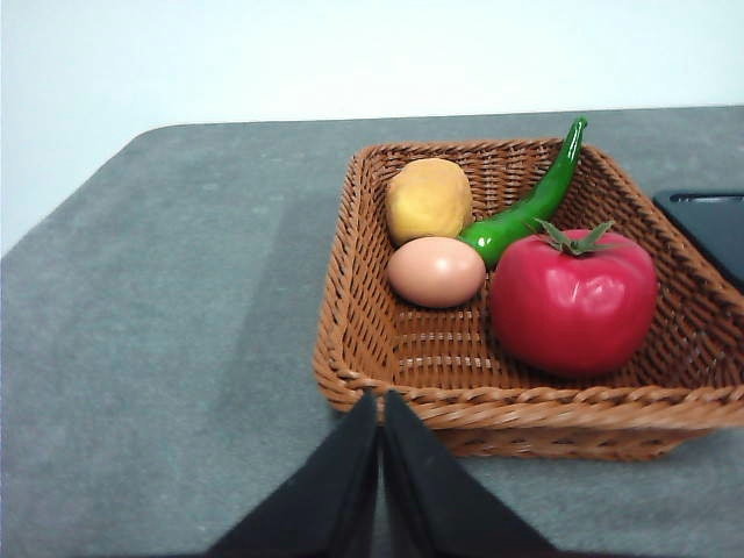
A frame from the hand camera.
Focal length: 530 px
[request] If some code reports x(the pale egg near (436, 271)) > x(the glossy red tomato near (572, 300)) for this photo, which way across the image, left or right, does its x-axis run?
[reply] Left.
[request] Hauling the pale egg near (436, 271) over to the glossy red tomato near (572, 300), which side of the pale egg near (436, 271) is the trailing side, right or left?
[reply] Left.
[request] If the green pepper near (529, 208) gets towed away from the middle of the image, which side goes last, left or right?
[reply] Left.
